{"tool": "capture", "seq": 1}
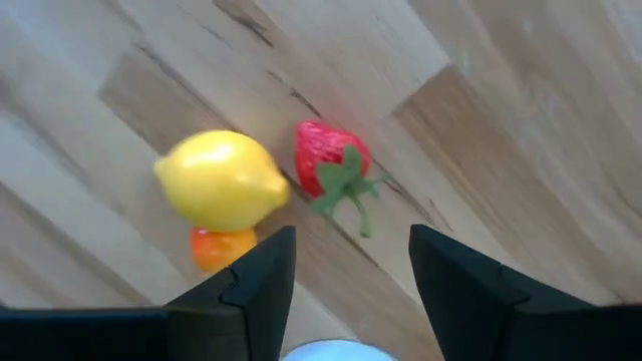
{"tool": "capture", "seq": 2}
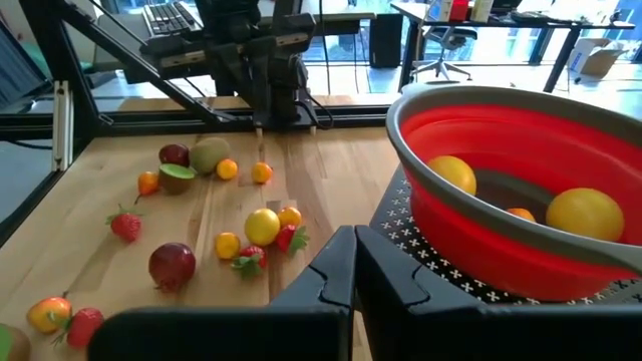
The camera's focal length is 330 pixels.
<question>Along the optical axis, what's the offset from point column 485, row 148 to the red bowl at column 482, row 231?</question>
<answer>approx. -122 mm</answer>
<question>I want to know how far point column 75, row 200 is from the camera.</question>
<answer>approx. 462 mm</answer>
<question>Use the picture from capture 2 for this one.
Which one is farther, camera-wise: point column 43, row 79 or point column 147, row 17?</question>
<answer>point column 43, row 79</answer>
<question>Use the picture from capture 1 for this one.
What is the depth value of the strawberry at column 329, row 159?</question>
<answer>approx. 122 mm</answer>
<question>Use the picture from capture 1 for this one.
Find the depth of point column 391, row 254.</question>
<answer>approx. 171 mm</answer>
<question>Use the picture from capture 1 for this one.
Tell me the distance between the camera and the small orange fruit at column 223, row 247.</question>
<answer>approx. 149 mm</answer>
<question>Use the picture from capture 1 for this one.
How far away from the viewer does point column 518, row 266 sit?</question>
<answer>approx. 164 mm</answer>
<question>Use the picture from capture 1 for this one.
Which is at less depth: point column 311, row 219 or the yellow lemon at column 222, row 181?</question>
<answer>the yellow lemon at column 222, row 181</answer>
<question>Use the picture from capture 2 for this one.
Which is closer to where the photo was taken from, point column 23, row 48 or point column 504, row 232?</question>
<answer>point column 504, row 232</answer>
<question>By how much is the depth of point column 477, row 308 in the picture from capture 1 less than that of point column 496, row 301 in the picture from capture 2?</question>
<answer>136 mm</answer>
